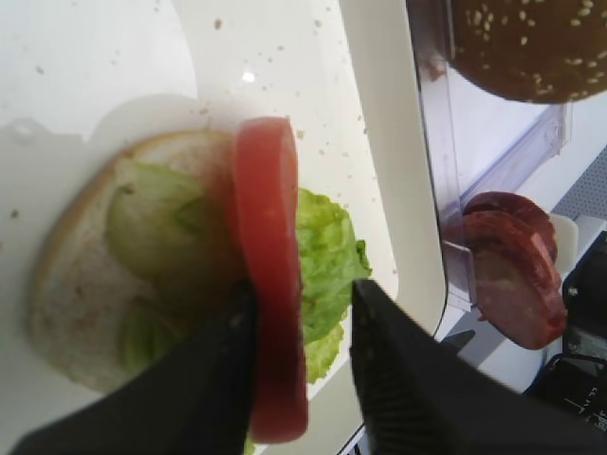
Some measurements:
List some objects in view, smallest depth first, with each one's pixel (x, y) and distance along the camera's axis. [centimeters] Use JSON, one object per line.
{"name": "bread bun half", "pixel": [82, 299], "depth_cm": 12.6}
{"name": "sesame bun top", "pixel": [538, 51], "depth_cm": 16.0}
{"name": "green lettuce leaf", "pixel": [331, 257], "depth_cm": 17.4}
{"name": "green lettuce leaf", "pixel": [321, 354], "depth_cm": 20.6}
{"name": "red meat slice", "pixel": [518, 282], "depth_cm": 22.1}
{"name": "red meat slice", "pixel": [524, 209], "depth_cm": 24.3}
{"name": "clear plastic container", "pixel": [478, 140], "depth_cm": 27.7}

